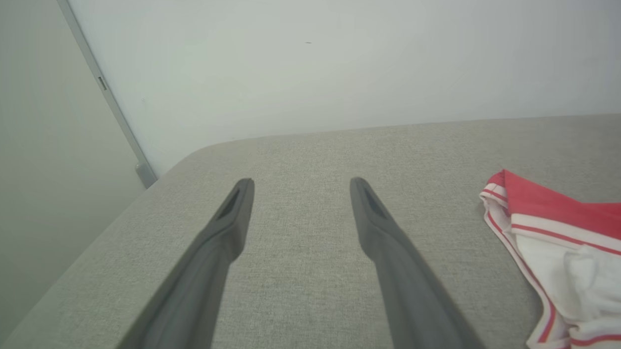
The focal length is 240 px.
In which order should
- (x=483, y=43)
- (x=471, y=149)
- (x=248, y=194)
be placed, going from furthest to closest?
(x=483, y=43) > (x=471, y=149) > (x=248, y=194)

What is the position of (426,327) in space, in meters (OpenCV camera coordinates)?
(0.026, 0.035, 0.055)

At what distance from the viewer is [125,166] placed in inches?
30.41

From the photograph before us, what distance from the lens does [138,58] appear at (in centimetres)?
64.9

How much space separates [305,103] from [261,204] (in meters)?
0.41

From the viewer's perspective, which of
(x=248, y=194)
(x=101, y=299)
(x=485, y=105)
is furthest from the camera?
(x=485, y=105)

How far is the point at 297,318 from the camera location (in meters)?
0.20

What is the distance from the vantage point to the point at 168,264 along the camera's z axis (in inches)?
10.22

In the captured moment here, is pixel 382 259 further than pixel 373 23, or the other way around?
pixel 373 23

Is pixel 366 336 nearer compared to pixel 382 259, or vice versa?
pixel 382 259

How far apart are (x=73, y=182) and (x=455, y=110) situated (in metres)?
1.01

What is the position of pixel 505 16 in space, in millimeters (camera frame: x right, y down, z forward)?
(421, -341, 488)

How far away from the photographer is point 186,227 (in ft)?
1.00

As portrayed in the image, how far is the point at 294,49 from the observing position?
1.922ft

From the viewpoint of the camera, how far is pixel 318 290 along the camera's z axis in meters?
0.21

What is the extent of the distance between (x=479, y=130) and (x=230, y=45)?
585mm

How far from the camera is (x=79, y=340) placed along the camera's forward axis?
8.18 inches

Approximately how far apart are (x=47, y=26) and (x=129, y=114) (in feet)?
0.93

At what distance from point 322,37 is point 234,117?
1.091ft

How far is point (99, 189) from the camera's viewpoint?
27.11 inches

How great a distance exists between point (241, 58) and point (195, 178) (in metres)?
0.37

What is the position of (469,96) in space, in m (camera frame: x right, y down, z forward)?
(0.395, -0.194, 0.587)

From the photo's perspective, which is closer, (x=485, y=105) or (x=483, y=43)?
(x=483, y=43)
